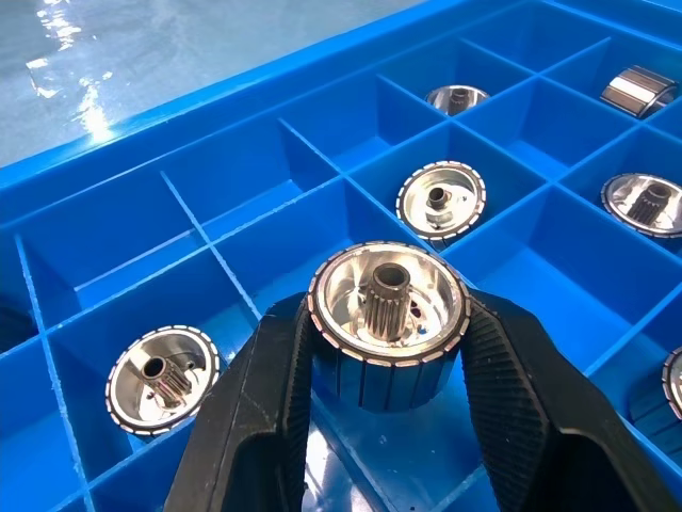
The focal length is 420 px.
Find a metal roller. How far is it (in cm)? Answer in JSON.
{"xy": [389, 306], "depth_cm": 8.5}
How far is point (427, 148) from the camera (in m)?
0.173
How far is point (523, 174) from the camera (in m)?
0.157
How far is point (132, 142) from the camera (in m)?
0.144
